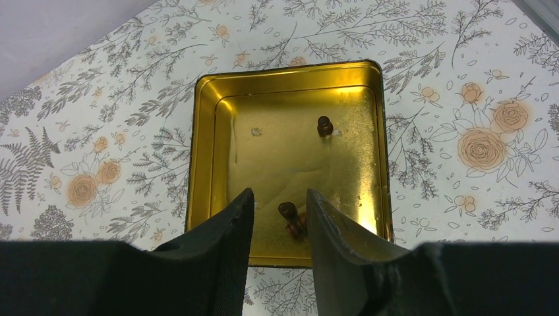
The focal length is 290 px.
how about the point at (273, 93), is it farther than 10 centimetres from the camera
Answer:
yep
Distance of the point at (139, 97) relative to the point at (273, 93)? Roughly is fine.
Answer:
Around 17 centimetres.
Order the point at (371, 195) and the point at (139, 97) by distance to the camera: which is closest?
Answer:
The point at (371, 195).
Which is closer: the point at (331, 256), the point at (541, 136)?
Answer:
The point at (331, 256), I think.
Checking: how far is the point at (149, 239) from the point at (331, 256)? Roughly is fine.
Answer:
Best guess: 28 centimetres.
